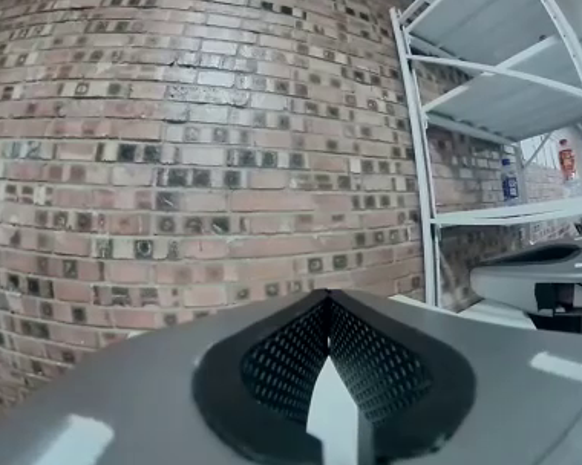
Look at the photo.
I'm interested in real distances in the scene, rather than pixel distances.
How far would I have to move to get from the spot at pixel x=412, y=91 to the spot at pixel x=376, y=205 in a straight line? Roughly is fine.
I'd say 52 centimetres.
Is the spot at pixel x=412, y=91 in front of the spot at pixel x=235, y=208, as seen from the camera? Return a boolean.
False
Depth to the spot at pixel x=302, y=311, please. Roughly is fine.
Around 9 centimetres.
The spot at pixel x=498, y=91 from the spot at pixel x=302, y=311, distance? Roughly is fine.
99 centimetres
Order the spot at pixel x=498, y=91 and the spot at pixel x=490, y=32 by distance to the camera: which is closest?
That's the spot at pixel x=498, y=91.
